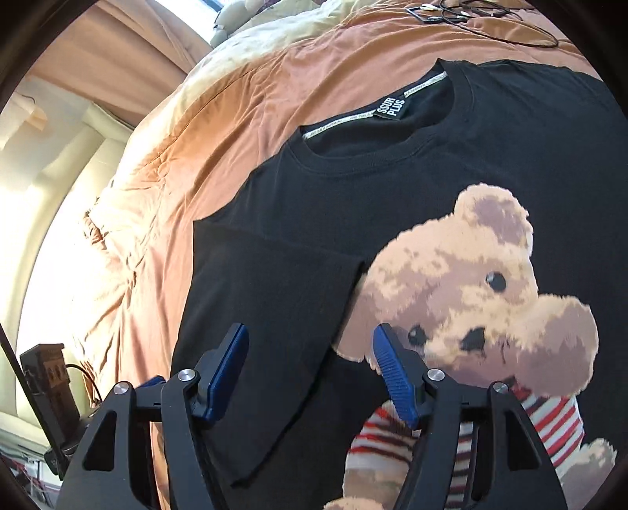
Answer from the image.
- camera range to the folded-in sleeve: 19.3 centimeters
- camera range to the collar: 18.7 centimeters
